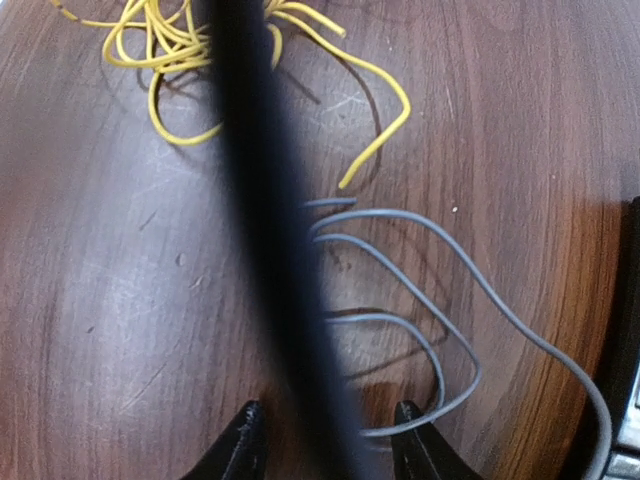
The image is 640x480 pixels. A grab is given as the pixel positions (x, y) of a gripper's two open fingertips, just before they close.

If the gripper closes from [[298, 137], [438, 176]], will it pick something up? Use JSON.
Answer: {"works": true}

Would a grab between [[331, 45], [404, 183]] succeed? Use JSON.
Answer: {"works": true}

